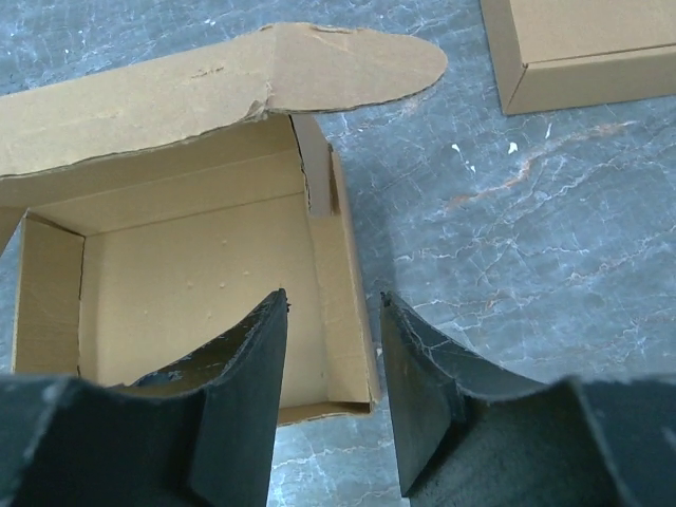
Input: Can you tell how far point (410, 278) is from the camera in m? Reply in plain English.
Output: Its depth is about 0.336 metres.
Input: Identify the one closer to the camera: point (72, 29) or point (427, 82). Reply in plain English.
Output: I'd say point (427, 82).
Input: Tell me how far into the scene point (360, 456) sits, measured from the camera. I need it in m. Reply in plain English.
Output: Approximately 0.310 metres.
